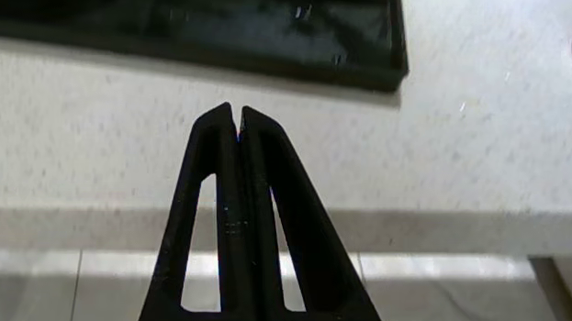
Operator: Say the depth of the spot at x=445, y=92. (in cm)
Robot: roughly 39.2 cm
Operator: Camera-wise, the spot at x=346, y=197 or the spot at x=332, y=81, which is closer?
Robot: the spot at x=346, y=197
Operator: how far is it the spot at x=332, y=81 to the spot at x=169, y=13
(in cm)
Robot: roughly 12.9 cm
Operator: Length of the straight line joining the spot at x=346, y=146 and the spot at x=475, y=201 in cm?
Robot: roughly 7.3 cm
